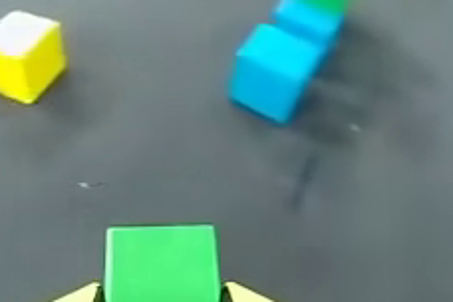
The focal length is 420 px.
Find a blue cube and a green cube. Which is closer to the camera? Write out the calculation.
Blue cube: at (277, 62), depth ≈ 17.8 cm
Green cube: at (161, 281), depth ≈ 10.1 cm
Compare the depths: 10.1 < 17.8
Answer: green cube
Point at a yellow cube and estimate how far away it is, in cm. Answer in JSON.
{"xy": [20, 56], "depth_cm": 17.4}
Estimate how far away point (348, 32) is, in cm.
24.7
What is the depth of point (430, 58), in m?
0.238
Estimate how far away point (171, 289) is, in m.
0.100
